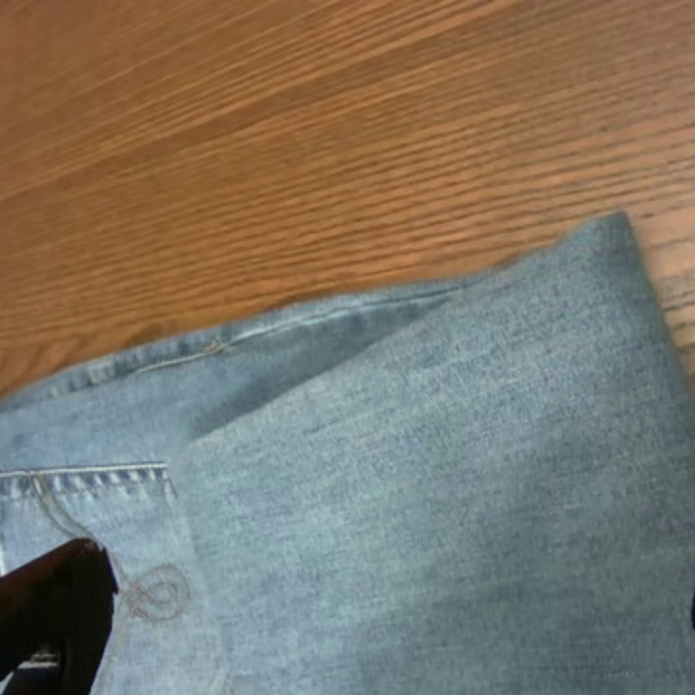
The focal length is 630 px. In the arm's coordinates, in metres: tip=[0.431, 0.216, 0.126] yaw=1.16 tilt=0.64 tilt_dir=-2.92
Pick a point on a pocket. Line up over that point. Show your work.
Pocket: at (107, 502)
Going straight down, the gripper lands at: (549, 480)
Gap right in the picture ~ -0.198 m
Gap up in the picture ~ -0.024 m
Picture right, in the arm's axes = (cos(yaw), sin(yaw)) = (cos(1.16), sin(1.16)) = (0.399, 0.917)
Picture up, in the arm's axes = (-sin(yaw), cos(yaw)) = (-0.917, 0.399)
Move = gap right * picture right + gap up * picture up = -0.198 * (0.399, 0.917) + (-0.024) * (-0.917, 0.399) = (-0.057, -0.191) m
New position = tip + move = (0.431, 0.216) + (-0.057, -0.191) = (0.374, 0.025) m
Distance to move = sqrt((-0.057)**2 + (-0.191)**2) = 0.199 m
Lined up already (within 0.02 m)? 0.199 >= 0.02, so no
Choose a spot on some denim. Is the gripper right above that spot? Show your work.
Denim: at (390, 475)
Going straight down, the gripper lands at: (549, 480)
Gap right in the picture ~ -0.056 m
Gap up in the picture ~ -0.002 m
Picture right, in the arm's axes = (cos(yaw), sin(yaw)) = (cos(1.16), sin(1.16)) = (0.399, 0.917)
Picture up, in the arm's axes = (-sin(yaw), cos(yaw)) = (-0.917, 0.399)
Move = gap right * picture right + gap up * picture up = -0.056 * (0.399, 0.917) + (-0.002) * (-0.917, 0.399) = (-0.021, -0.052) m
New position = tip + move = (0.431, 0.216) + (-0.021, -0.052) = (0.410, 0.164) m
Distance to move = sqrt((-0.021)**2 + (-0.052)**2) = 0.056 m
Lined up (within 0.02 m)? 0.056 >= 0.02, so no
